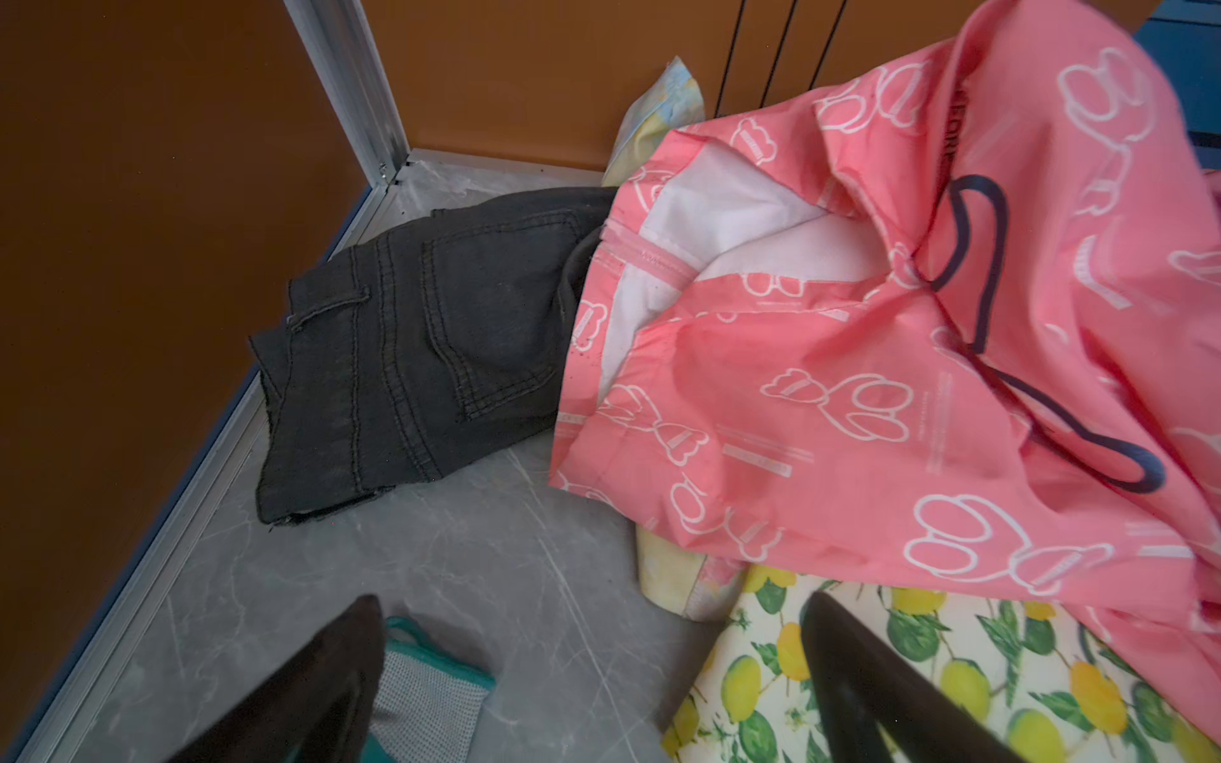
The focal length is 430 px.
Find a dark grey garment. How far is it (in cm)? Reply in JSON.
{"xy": [413, 358], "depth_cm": 25.7}
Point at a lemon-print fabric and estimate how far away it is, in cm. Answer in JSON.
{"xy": [1011, 658], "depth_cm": 18.2}
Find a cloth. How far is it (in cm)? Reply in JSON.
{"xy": [892, 369], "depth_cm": 20.9}
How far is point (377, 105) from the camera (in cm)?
42.7
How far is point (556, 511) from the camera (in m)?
0.27
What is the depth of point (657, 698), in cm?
21.9
